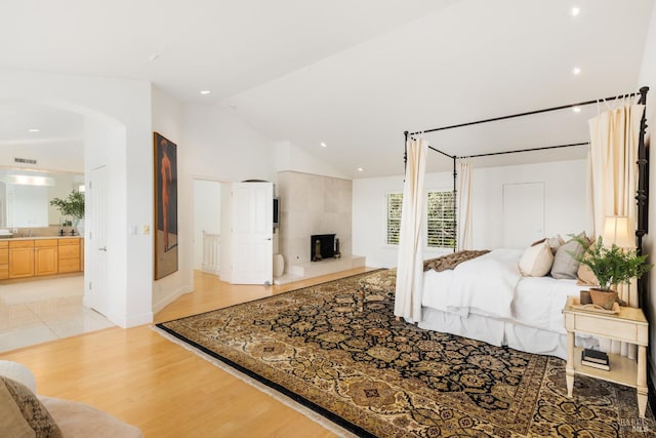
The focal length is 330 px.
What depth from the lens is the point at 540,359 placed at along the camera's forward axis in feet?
10.3

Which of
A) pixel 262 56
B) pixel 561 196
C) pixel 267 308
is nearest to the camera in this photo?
pixel 262 56

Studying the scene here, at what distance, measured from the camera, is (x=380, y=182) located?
8664 millimetres

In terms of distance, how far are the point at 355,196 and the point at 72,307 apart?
6.48 m

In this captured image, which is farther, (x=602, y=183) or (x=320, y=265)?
(x=320, y=265)

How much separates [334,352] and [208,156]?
4373mm

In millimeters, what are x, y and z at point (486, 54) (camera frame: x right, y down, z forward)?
(1840, -1905, 3881)

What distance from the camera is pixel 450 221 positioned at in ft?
25.0

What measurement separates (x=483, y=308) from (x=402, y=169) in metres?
4.80

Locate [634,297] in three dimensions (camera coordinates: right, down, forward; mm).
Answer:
(2369, 609, 2578)

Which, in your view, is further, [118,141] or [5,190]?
[5,190]

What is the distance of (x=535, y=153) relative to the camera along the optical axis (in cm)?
604

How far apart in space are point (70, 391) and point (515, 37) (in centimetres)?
524

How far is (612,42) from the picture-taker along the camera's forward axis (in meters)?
3.42

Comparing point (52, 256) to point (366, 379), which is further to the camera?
point (52, 256)

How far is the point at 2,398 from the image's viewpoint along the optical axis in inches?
36.0

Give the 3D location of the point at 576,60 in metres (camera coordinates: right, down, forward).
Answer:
(2.76, -1.76, 3.71)

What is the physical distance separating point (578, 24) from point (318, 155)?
527 centimetres

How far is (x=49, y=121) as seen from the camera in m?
5.04

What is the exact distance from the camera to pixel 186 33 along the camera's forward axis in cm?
315

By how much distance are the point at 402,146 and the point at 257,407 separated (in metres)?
5.39

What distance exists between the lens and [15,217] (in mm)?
6996

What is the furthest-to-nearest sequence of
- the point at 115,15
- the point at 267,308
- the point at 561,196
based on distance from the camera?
the point at 561,196, the point at 267,308, the point at 115,15
